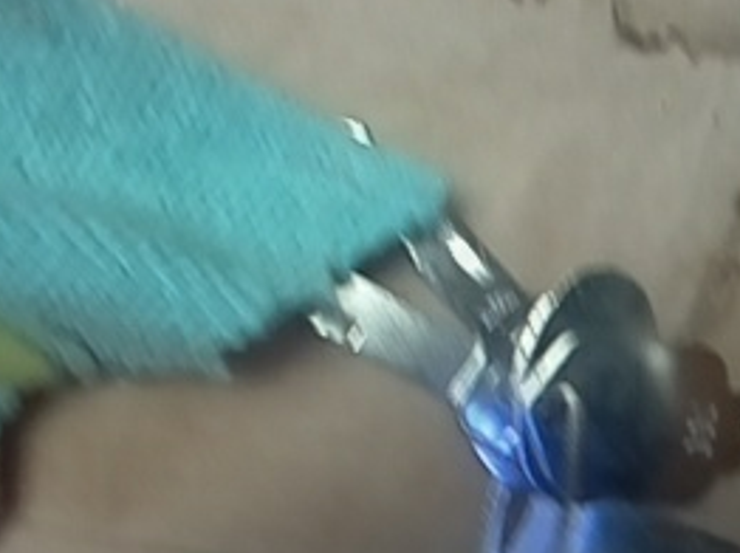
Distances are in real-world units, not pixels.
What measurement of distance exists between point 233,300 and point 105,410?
0.04 meters

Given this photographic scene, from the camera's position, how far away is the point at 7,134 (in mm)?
120

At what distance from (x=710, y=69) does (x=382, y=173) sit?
0.05m

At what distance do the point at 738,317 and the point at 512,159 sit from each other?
0.04 m

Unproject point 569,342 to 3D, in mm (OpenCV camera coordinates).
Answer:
(27, 9, 127)

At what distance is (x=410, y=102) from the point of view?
0.424 ft

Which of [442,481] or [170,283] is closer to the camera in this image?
[170,283]

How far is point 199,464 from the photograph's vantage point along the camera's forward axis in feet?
0.44

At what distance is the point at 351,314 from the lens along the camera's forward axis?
0.13 metres

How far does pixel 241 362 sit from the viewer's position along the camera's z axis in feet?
0.44

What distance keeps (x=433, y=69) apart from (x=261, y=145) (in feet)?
0.09

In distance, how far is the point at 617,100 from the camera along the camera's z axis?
0.418 feet

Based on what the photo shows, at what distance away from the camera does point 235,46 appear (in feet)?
0.42

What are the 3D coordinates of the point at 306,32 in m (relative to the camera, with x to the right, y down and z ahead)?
(-0.009, -0.033, 0.129)

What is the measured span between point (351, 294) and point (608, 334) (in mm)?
36

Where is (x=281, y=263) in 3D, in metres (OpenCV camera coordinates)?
(-0.011, -0.002, 0.113)

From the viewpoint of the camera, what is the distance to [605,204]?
129mm

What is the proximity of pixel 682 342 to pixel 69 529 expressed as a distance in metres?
0.09

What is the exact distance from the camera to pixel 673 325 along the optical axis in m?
0.13
